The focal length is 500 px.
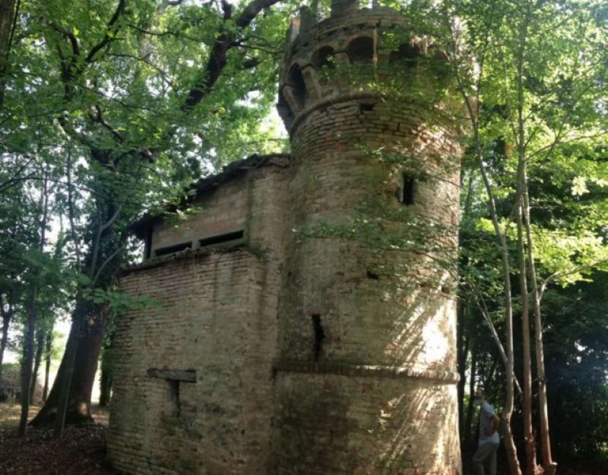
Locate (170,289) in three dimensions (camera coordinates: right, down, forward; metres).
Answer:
(-3.01, 1.17, 11.25)

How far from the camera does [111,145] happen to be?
9672mm

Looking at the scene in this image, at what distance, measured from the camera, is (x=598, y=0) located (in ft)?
21.2

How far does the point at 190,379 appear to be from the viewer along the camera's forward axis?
10.1m

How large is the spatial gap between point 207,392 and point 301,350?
87.2 inches

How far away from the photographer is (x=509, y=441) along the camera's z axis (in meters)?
6.17

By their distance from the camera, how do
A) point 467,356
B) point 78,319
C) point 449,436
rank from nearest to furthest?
1. point 449,436
2. point 78,319
3. point 467,356

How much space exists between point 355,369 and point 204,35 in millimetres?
9069

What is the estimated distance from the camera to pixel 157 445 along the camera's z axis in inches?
410

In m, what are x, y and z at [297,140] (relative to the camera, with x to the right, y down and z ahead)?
(-0.14, -2.02, 10.36)

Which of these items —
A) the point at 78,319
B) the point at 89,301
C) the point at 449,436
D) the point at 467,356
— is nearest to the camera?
the point at 449,436

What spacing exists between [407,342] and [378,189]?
271 cm

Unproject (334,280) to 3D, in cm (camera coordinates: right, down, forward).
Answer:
(52, 75, 866)

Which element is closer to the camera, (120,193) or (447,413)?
(447,413)

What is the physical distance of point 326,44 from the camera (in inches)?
375

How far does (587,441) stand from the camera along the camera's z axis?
13.8m

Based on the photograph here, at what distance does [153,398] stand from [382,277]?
5918mm

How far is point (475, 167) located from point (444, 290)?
293 centimetres

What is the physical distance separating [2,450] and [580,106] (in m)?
14.4

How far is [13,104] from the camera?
7941 mm

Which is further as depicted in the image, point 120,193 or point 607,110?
point 120,193

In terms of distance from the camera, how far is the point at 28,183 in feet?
47.6

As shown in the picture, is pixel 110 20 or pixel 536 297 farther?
pixel 110 20
